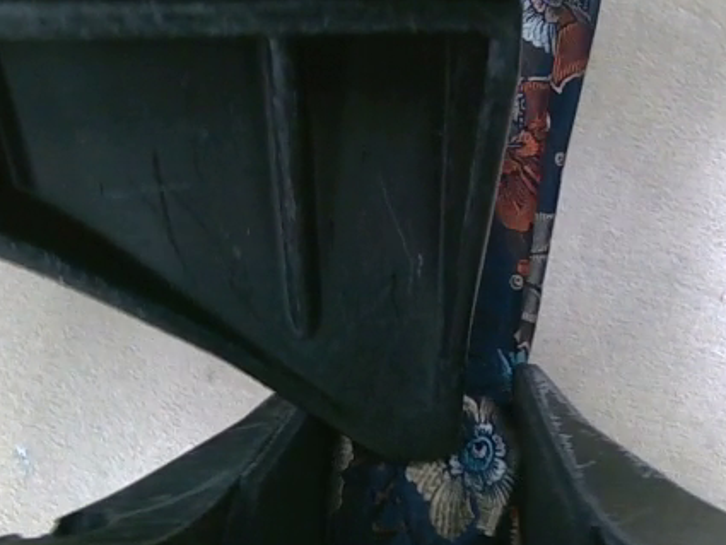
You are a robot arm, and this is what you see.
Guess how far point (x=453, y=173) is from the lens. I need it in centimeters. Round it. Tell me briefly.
Point (x=453, y=173) has a depth from the camera of 9 centimeters.
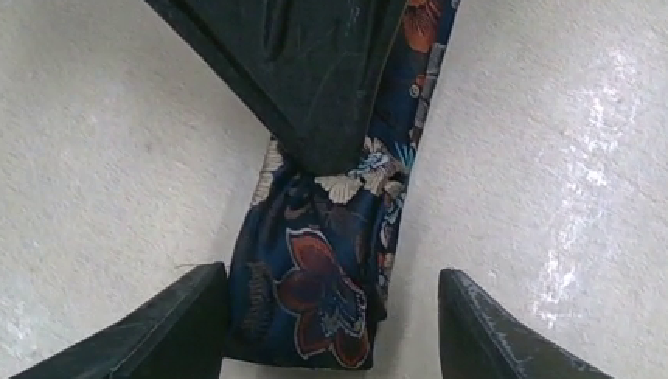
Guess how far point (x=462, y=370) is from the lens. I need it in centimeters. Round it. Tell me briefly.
Point (x=462, y=370) has a depth from the camera of 11 centimeters.
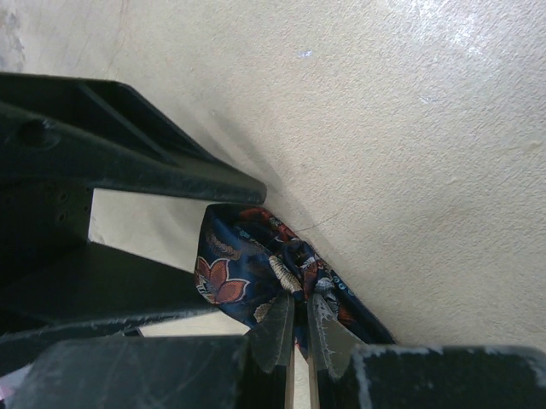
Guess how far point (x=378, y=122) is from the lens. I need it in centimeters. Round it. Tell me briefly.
Point (x=378, y=122) has a depth from the camera of 13 centimeters.
